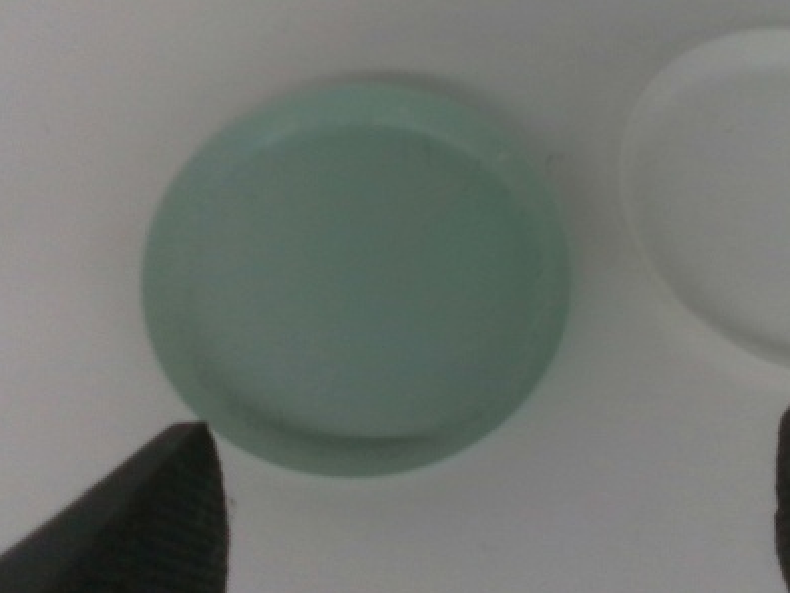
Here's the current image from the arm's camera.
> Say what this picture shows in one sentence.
A round, shallow green dish sits on a pale surface, with part of a white round dish to its right.
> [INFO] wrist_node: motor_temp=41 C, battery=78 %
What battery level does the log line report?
The log line reports a battery level of 78%.
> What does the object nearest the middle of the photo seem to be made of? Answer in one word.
Plastic
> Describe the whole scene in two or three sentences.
A shallow green dish with a raised rim lies on a plain, whitish surface, and a white round dish is partly cut off by the right edge. Dark gripper fingers poke in at the lower left and the right edge. The photo is dim and slightly blurry.
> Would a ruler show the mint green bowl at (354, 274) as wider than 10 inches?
no
